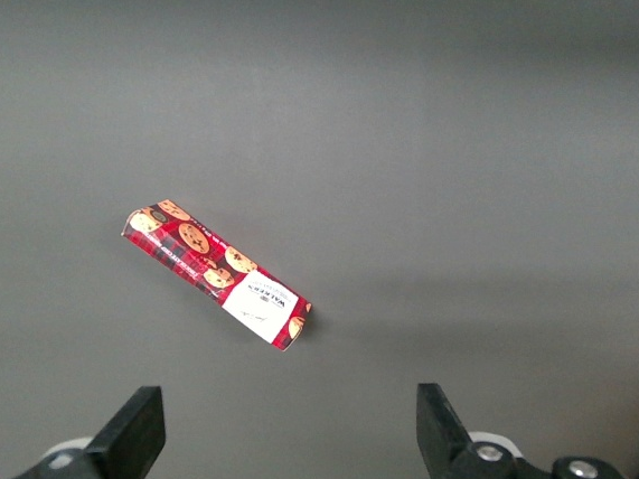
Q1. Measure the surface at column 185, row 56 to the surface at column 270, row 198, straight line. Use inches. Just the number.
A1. 7.8

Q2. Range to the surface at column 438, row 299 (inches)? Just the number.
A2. 22.3

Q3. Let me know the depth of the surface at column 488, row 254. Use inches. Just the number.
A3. 22.0

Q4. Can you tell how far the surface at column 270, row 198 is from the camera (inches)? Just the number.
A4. 21.6

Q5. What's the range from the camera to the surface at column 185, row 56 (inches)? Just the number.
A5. 20.6

